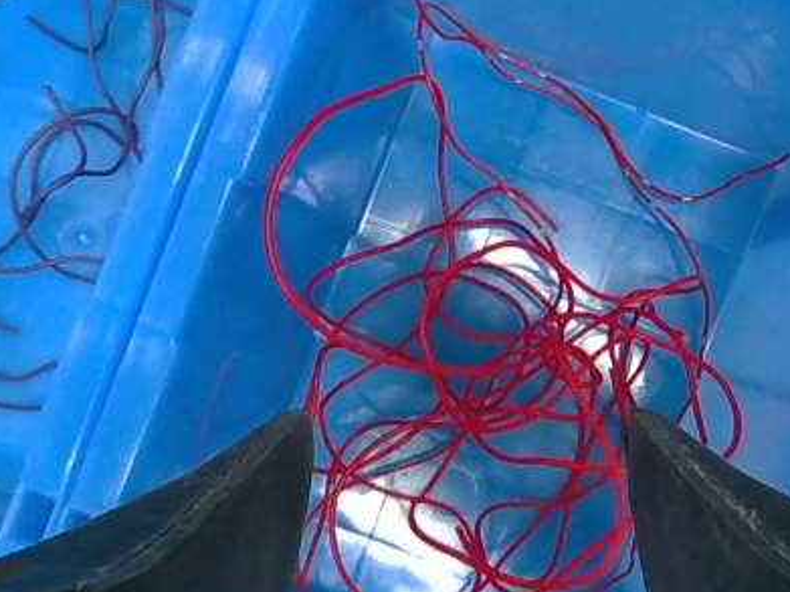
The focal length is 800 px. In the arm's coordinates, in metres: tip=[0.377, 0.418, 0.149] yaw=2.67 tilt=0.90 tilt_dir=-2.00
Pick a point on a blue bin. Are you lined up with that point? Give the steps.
Blue bin: at (738, 39)
Spot straight below the gripper: (491, 394)
Offset right in the picture ≈ 0.061 m
Offset up in the picture ≈ 0.089 m
Picture right, in the arm's axes = (cos(yaw), sin(yaw)) = (cos(2.67), sin(2.67)) = (-0.891, 0.454)
Picture up, in the arm's axes = (-sin(yaw), cos(yaw)) = (-0.454, -0.891)
Move = offset right × picture right + offset up × picture up = 0.061 × (-0.891, 0.454) + 0.089 × (-0.454, -0.891) = (-0.095, -0.052) m
Goal = tip + move = (0.377, 0.418) + (-0.095, -0.052) = (0.282, 0.366) m
Length of the move = √((-0.095)² + (-0.052)²) = 0.108 m
Lined up (within 0.02 m)? 0.108 ≥ 0.02, so no
